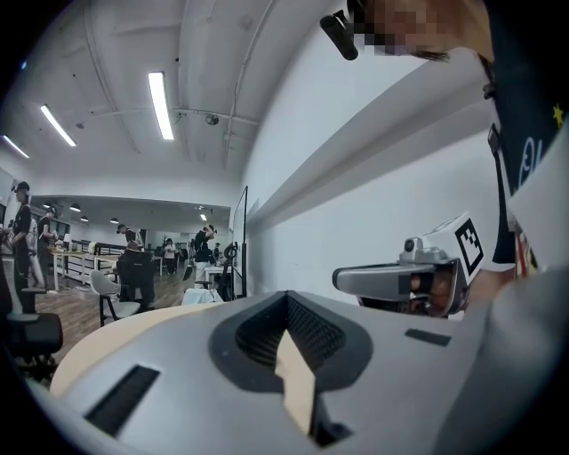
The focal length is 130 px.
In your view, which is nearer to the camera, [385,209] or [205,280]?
[385,209]

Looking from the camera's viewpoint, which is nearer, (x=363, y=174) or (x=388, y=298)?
(x=388, y=298)

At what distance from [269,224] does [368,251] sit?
111.0 cm

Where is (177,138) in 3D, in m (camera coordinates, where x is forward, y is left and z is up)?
(2.082, 2.264, 1.879)

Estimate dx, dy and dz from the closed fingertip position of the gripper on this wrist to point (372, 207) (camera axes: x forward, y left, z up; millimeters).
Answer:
(345, -330, 127)

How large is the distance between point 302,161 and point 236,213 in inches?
63.61

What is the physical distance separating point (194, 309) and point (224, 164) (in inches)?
132.07

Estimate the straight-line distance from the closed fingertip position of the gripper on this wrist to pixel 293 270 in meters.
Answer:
0.880

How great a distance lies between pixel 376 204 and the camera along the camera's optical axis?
0.442m

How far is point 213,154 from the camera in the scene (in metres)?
2.703

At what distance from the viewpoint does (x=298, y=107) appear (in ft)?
2.318

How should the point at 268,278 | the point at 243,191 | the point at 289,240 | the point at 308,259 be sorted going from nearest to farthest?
1. the point at 308,259
2. the point at 289,240
3. the point at 268,278
4. the point at 243,191

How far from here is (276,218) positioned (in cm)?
130.6

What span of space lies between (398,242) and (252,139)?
266.4 cm

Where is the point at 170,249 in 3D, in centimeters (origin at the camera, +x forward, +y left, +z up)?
(424.5, 441.1, -87.8)

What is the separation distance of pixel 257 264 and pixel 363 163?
1701 mm

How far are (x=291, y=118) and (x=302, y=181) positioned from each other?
0.487 metres

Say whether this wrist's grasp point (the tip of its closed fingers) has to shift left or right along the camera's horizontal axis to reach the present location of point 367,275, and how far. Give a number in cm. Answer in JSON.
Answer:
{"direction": "right", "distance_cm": 7.3}

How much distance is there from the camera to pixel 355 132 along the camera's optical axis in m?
0.402

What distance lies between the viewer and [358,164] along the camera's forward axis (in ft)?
1.675

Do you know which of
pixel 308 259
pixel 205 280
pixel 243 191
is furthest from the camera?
pixel 243 191

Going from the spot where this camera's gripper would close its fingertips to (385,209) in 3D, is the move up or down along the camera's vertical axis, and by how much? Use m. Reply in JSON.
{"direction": "up", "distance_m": 0.115}

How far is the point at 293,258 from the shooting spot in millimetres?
964

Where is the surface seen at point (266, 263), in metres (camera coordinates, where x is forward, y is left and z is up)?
(1.492, 0.206, -0.421)

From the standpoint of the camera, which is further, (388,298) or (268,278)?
(268,278)

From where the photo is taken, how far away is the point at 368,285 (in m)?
0.112

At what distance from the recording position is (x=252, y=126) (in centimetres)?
193.4
